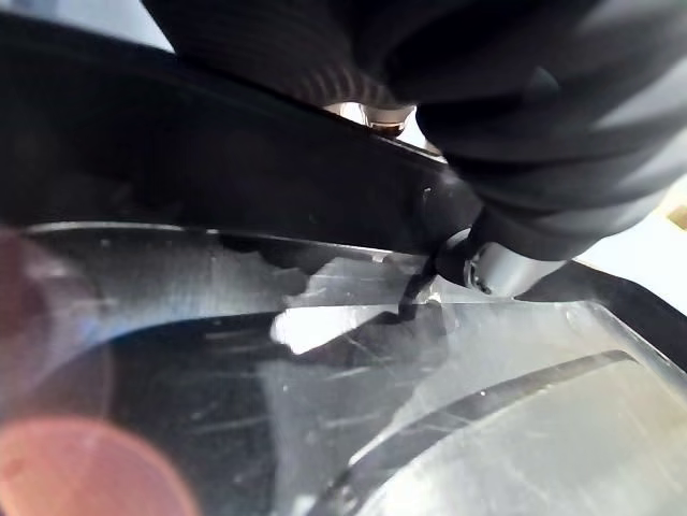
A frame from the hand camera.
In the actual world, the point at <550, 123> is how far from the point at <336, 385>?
0.108 m

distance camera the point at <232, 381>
0.119 m

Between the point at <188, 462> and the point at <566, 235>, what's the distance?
0.128 m

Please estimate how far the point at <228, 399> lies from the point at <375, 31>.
0.111 m

